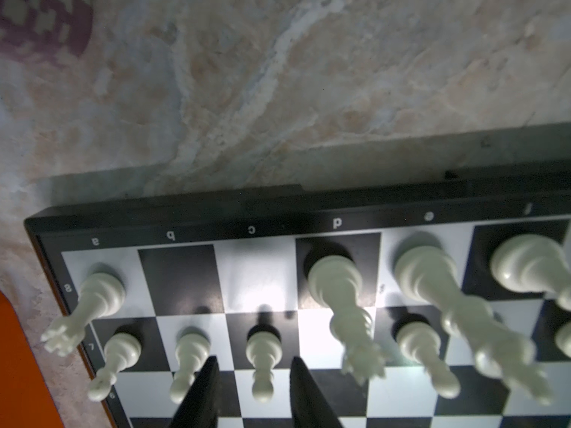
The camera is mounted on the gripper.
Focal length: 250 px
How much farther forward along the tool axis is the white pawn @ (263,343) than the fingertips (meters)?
Approximately 0.014 m.
